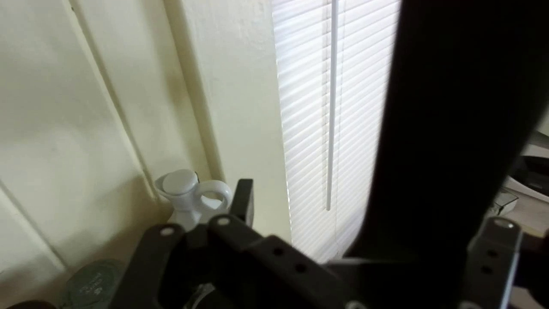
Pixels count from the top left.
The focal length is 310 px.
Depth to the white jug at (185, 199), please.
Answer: 24.6cm
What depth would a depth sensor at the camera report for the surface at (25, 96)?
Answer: 19.0cm
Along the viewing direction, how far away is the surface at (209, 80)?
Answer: 25.4cm
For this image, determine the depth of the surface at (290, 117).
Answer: 50.9cm
